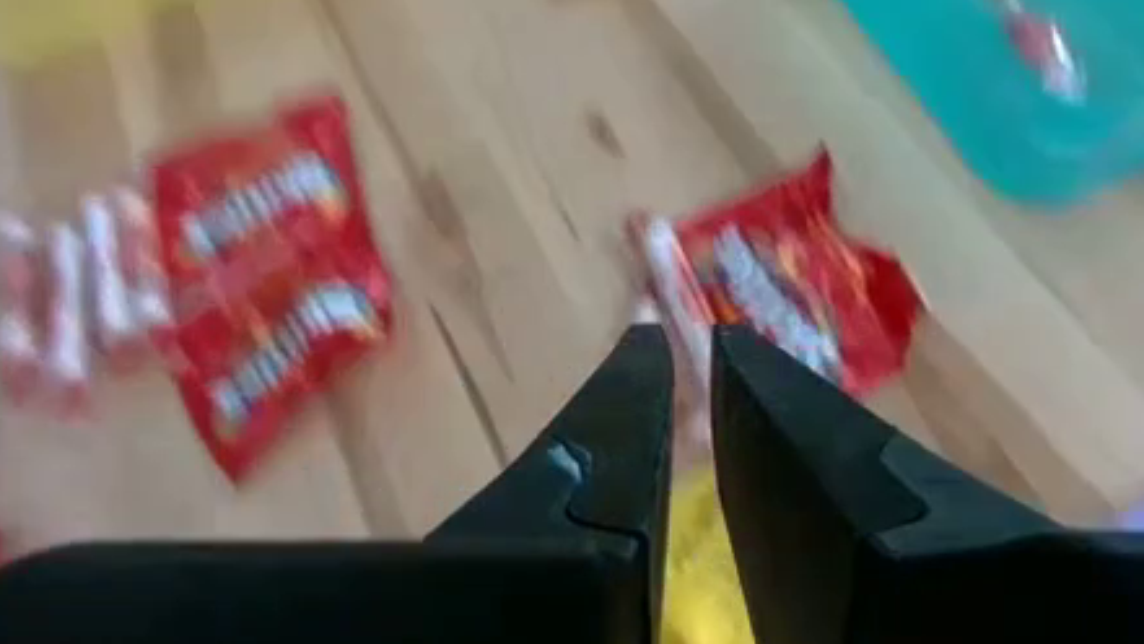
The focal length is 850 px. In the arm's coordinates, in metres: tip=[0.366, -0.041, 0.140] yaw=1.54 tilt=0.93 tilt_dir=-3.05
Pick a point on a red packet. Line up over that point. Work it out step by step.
Red packet: at (795, 281)
Going straight down, the gripper lands at: (755, 575)
Offset right in the image ~ 0.019 m
Offset up in the image ~ 0.083 m
Image right, in the arm's axes = (cos(yaw), sin(yaw)) = (cos(1.54), sin(1.54)) = (0.031, 1.000)
Image up, in the arm's axes = (-sin(yaw), cos(yaw)) = (-1.000, 0.031)
Move = offset right * image right + offset up * image up = 0.019 * (0.031, 1.000) + 0.083 * (-1.000, 0.031) = (-0.082, 0.022) m
Goal = tip + move = (0.366, -0.041) + (-0.082, 0.022) = (0.284, -0.019) m
Length of the move = sqrt((-0.082)**2 + 0.022**2) = 0.085 m
Lined up before the move (within 0.02 m)? 0.085 >= 0.02, so no
